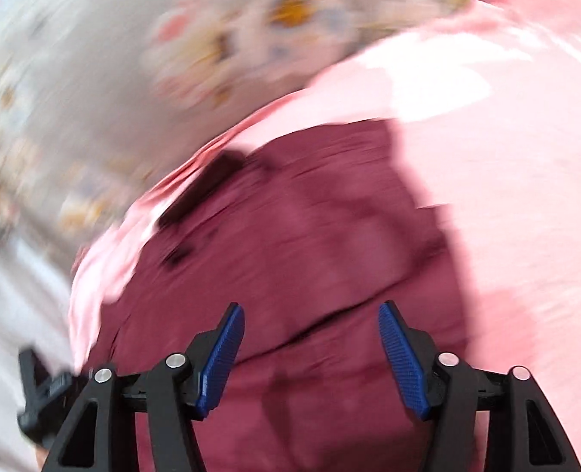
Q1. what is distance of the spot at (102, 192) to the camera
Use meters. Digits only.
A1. 0.559

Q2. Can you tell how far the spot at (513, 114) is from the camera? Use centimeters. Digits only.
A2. 15.9

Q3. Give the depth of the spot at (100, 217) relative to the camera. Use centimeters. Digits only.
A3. 62.0

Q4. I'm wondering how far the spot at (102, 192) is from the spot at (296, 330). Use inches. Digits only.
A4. 25.7

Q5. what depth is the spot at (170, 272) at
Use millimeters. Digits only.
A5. 370

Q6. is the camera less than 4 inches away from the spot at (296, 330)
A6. No.

